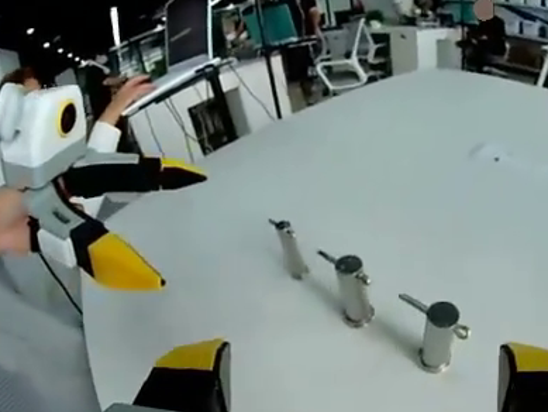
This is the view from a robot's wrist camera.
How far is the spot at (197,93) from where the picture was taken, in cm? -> 188.9
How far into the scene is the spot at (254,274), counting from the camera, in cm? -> 30.4
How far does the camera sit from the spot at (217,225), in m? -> 0.396
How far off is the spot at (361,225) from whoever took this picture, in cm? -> 31.8
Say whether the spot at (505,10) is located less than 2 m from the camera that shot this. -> no
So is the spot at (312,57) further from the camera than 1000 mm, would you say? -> yes
